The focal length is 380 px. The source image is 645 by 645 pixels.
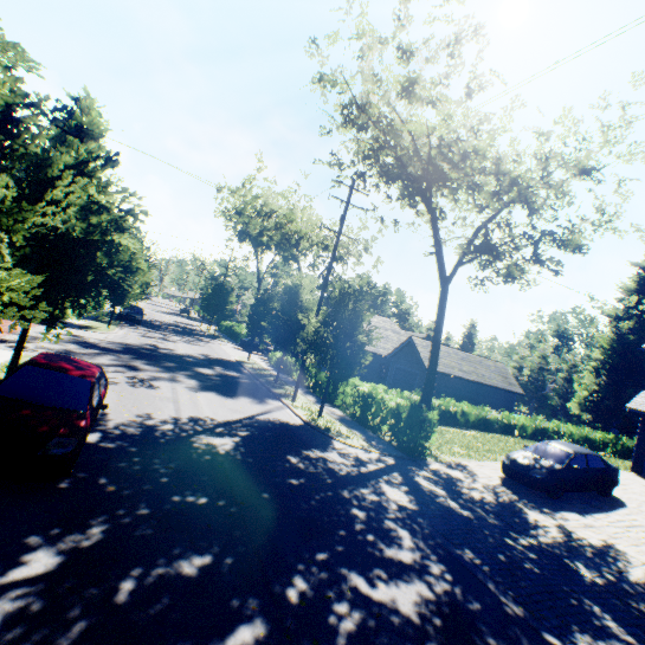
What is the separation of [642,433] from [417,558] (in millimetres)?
20651

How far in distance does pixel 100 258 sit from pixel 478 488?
14.1m

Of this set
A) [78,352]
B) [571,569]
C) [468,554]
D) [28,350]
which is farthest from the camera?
[78,352]

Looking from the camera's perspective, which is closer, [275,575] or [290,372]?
[275,575]

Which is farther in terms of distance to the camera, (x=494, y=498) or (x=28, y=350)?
(x=28, y=350)

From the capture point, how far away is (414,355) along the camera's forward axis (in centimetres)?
3207

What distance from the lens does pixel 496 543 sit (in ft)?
30.5

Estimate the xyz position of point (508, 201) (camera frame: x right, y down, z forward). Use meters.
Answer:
(11.24, -7.35, 22.51)

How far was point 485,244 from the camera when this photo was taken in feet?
65.3

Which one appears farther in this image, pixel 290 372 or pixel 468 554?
pixel 290 372

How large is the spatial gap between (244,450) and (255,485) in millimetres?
2183

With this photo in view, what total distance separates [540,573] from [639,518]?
25.9 ft

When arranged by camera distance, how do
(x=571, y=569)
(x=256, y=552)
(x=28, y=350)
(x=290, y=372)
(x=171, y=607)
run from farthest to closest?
(x=290, y=372) → (x=28, y=350) → (x=571, y=569) → (x=256, y=552) → (x=171, y=607)

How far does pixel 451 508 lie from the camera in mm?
10824

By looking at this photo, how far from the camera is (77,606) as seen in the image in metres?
4.59

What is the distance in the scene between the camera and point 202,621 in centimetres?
485

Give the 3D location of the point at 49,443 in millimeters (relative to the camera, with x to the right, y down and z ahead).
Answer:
(-4610, 2018, 6526)

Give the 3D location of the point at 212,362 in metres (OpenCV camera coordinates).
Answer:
(-7.47, 2.67, 25.92)

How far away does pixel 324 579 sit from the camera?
248 inches

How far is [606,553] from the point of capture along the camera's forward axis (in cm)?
1036

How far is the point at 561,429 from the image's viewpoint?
3199cm

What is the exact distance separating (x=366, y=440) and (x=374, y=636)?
10.4m

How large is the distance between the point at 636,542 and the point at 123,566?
44.8 feet
